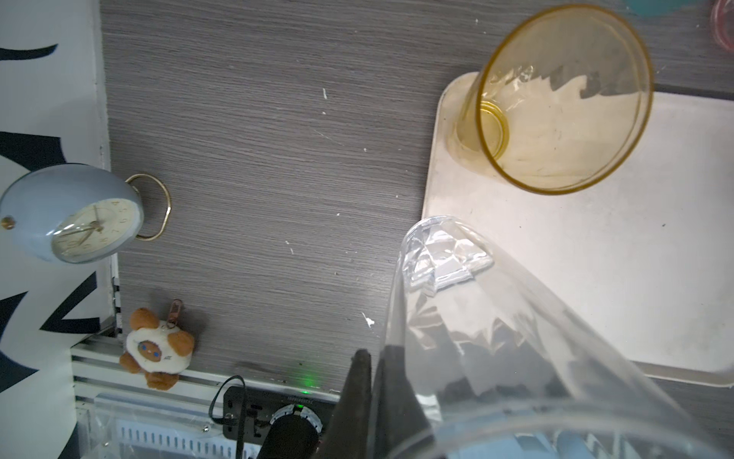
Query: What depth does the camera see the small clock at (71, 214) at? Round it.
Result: Around 22 cm
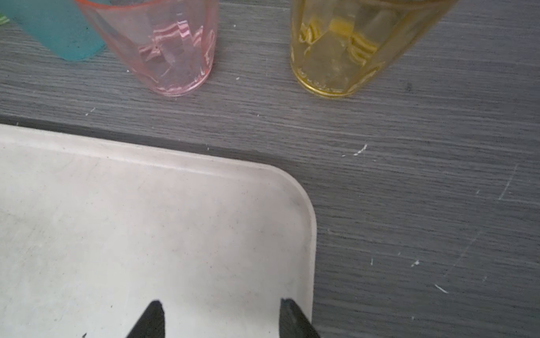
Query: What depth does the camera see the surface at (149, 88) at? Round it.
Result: Around 19 cm
